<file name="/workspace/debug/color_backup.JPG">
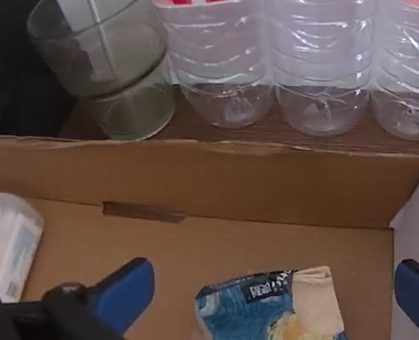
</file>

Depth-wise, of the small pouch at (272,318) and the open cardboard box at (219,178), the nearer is the small pouch.
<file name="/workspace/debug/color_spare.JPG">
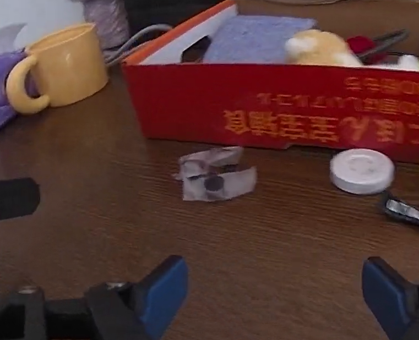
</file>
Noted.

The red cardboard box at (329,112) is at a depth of 264mm.
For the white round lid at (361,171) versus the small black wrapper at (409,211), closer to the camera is the small black wrapper.
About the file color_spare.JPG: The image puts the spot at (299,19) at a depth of 408mm.
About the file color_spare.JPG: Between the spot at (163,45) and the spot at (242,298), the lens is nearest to the spot at (242,298).
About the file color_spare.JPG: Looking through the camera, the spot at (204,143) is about 333mm away.
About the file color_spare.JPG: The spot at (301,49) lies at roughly 306mm from the camera.
